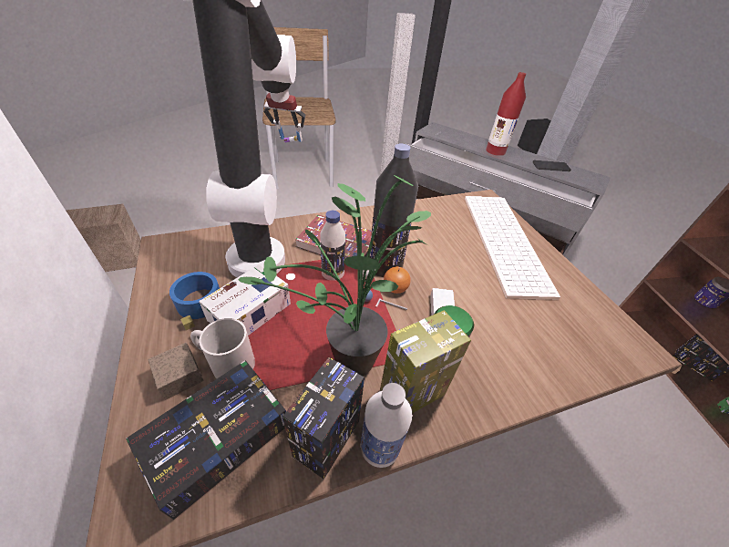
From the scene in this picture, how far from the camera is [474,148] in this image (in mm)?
1552

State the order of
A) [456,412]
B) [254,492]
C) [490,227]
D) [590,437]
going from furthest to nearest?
[590,437], [490,227], [456,412], [254,492]

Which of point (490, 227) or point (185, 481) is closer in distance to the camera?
point (185, 481)

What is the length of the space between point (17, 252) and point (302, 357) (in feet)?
1.794

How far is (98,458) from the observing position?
2.473 ft

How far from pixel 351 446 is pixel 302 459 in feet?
0.278

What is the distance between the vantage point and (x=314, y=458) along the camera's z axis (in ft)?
1.577

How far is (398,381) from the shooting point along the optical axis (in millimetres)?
545

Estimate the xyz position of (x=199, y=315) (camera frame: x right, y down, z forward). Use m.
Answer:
(-0.345, 0.089, 0.721)

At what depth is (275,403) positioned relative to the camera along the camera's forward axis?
1.799 ft

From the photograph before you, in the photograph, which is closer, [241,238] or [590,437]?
[241,238]

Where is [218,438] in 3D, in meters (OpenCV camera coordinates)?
(-0.214, 0.241, 0.506)

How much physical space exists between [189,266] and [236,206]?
0.253 meters

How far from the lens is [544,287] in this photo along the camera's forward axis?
836 mm

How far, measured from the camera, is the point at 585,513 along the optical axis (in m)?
1.107

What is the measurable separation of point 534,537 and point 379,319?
97.0cm

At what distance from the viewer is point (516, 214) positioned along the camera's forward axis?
1.088 metres
